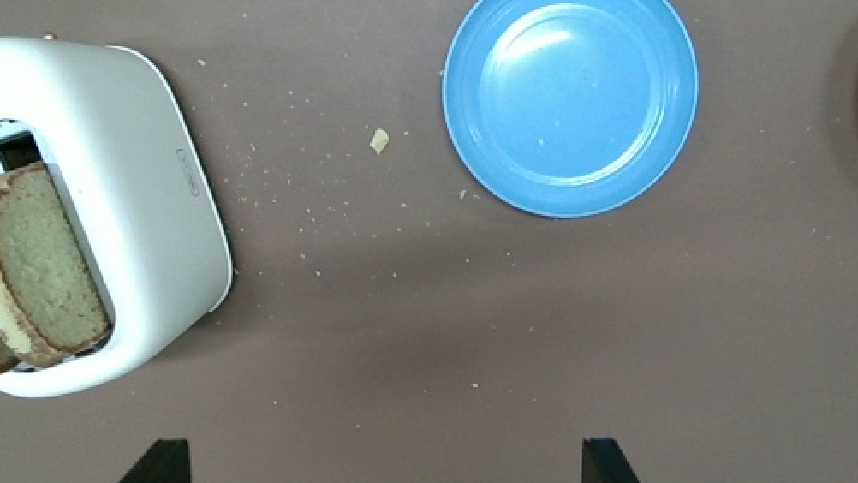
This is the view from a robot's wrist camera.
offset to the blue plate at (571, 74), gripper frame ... right by 121 millimeters, then up by 132 millimeters, then forward by 374 millimeters
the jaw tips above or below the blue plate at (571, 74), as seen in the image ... below
